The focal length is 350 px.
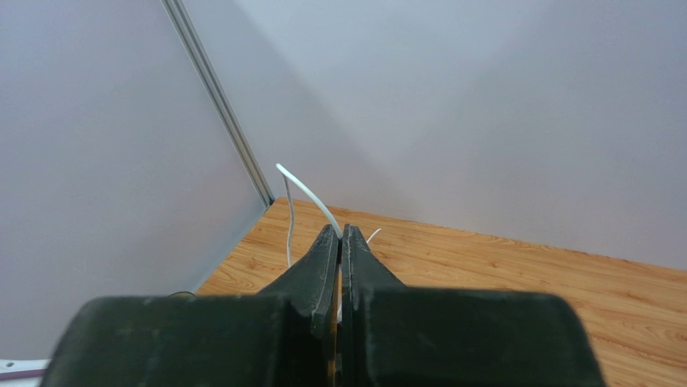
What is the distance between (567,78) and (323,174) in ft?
2.069

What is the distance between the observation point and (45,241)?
70.0cm

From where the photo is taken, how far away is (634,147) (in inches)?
22.34

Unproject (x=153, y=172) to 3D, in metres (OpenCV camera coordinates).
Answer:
(-0.468, -0.050, 0.868)

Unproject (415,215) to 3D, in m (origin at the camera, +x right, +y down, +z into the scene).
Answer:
(0.206, 0.063, 0.931)

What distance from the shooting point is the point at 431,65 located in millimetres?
645

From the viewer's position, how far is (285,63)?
0.806 meters

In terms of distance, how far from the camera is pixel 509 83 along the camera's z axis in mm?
599

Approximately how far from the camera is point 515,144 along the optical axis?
0.667 metres

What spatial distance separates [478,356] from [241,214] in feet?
3.783

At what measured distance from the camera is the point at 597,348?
603 mm

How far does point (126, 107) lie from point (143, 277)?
423mm

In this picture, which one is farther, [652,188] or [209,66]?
[209,66]

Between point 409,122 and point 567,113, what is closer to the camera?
point 567,113

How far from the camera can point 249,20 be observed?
30.71 inches

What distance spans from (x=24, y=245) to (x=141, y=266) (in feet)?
0.808

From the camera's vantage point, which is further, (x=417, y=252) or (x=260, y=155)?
(x=260, y=155)
